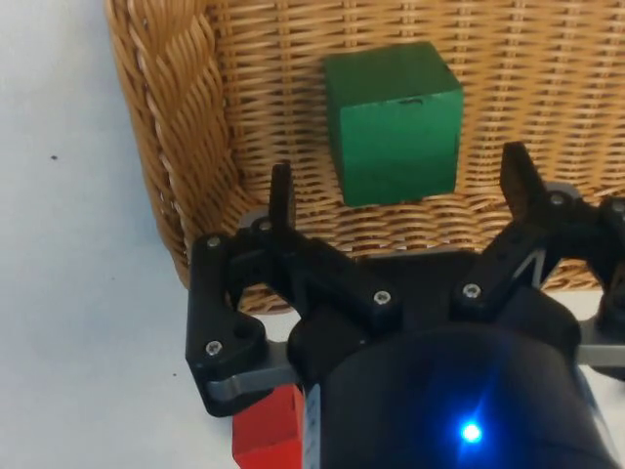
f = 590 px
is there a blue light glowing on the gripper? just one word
yes

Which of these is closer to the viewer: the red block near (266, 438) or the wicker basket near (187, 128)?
wicker basket

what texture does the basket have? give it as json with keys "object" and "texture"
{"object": "basket", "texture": "woven"}

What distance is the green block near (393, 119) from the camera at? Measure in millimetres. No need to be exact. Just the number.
234

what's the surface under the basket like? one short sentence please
it's a plain, whitish surface with a few small dark specks.

